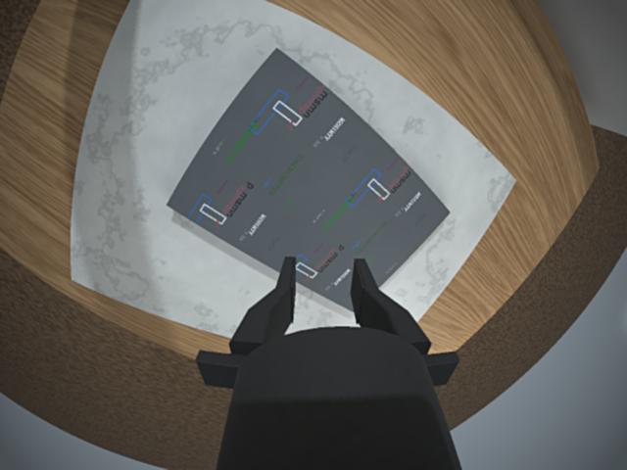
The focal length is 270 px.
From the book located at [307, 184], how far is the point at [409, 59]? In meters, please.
0.154 m
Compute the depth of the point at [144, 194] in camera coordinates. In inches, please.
8.8 in
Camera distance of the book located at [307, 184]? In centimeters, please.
23.8 cm
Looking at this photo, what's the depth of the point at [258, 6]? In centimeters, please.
16.6 cm
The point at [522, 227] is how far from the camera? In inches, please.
13.1 in
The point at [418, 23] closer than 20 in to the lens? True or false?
true
